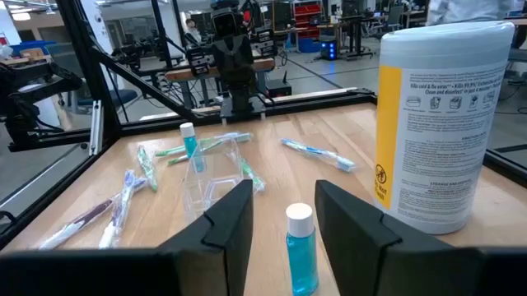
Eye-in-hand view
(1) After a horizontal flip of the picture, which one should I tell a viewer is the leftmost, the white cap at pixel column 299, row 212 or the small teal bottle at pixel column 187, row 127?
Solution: the white cap
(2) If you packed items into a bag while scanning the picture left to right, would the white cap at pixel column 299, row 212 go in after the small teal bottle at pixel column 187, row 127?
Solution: yes
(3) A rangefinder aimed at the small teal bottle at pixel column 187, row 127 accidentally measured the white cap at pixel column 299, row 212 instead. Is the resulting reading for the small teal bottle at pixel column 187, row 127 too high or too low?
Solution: too low
